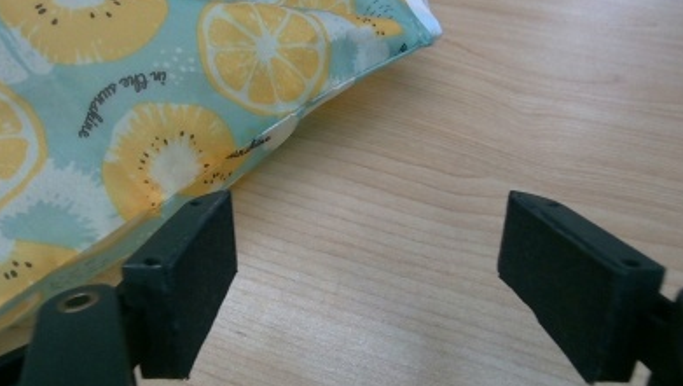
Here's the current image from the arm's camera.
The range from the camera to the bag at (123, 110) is 141 millimetres.
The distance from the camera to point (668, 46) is 226 millimetres.
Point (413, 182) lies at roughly 170 millimetres from the camera.
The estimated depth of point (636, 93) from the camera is 203 millimetres.
